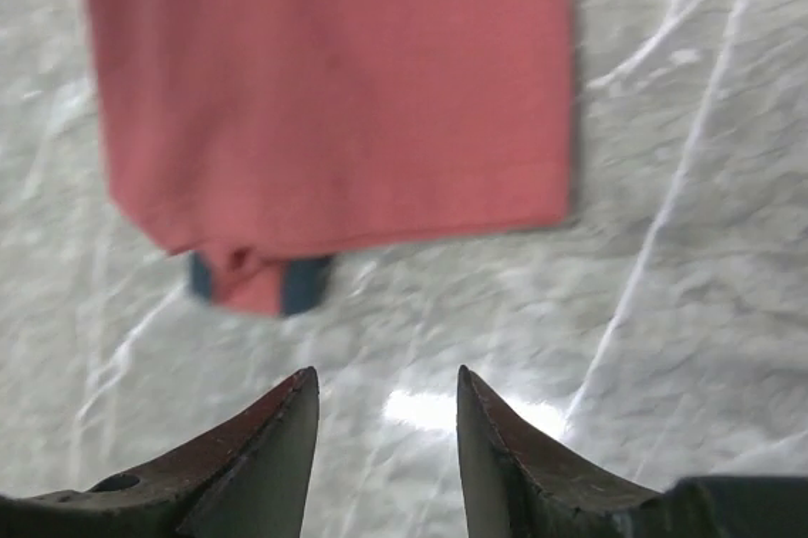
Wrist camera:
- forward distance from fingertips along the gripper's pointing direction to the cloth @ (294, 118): 13 cm
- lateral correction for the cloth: 4 cm left
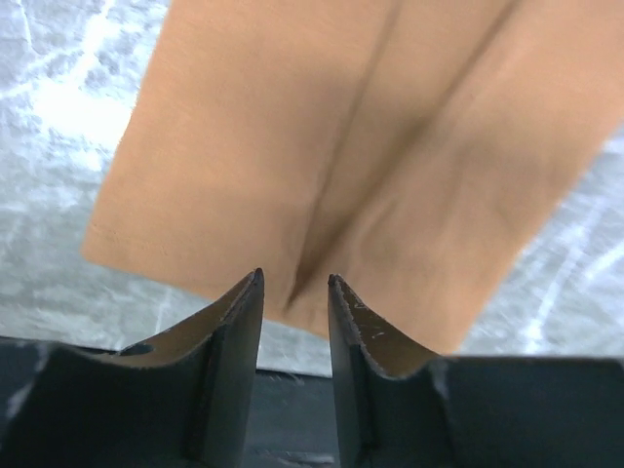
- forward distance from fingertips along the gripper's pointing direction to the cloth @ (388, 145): 7 cm
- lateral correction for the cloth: 4 cm right
